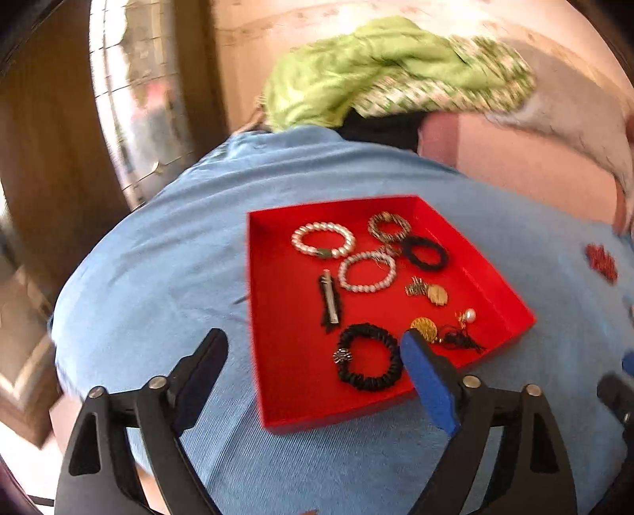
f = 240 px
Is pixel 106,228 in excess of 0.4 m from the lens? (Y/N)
Y
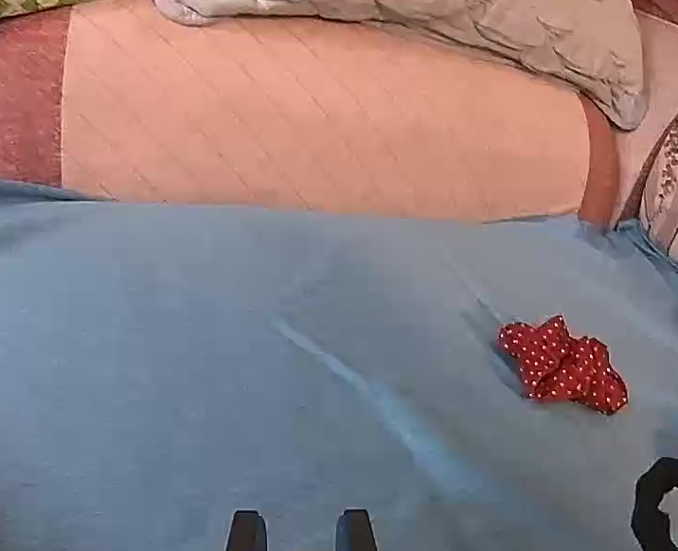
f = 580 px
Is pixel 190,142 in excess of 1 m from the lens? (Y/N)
N
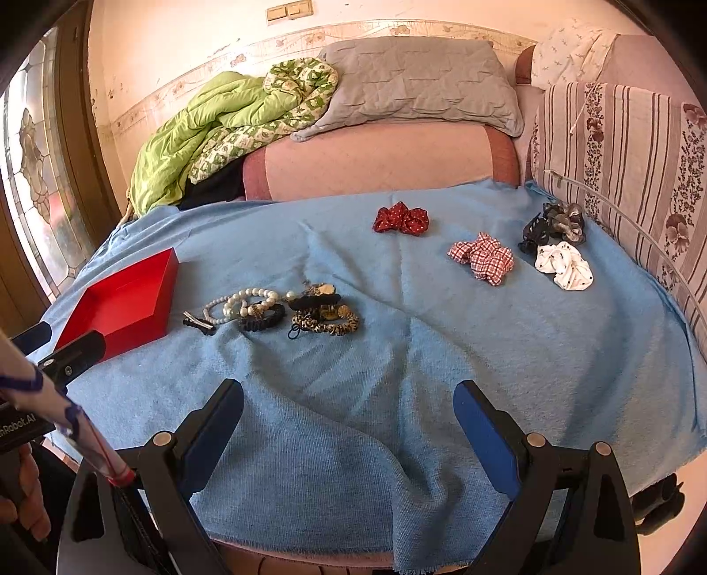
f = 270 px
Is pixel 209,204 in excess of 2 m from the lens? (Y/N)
N
